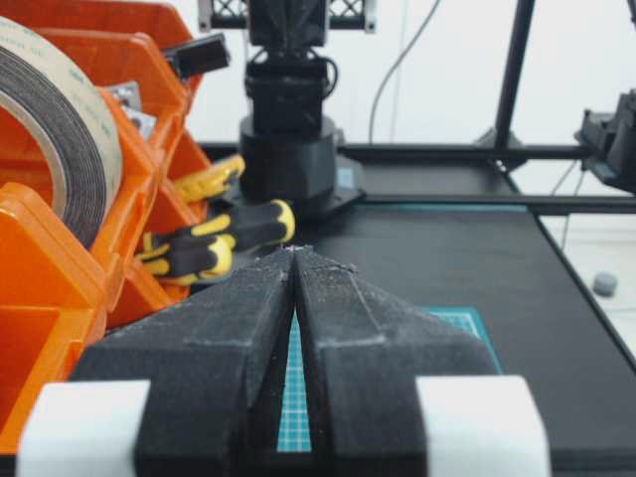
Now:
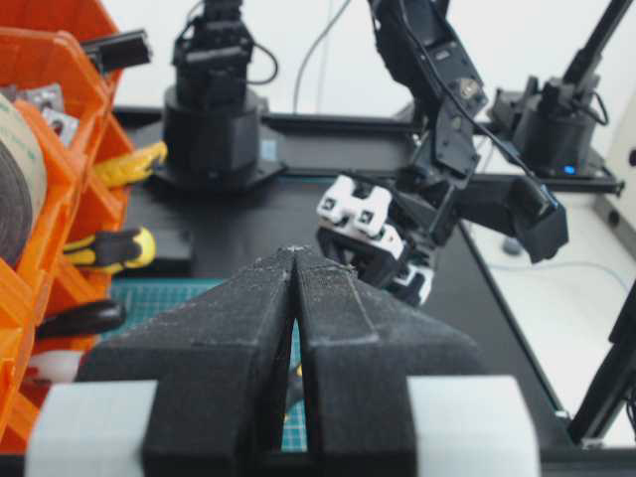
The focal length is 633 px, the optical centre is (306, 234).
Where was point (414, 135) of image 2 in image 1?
[498, 161]
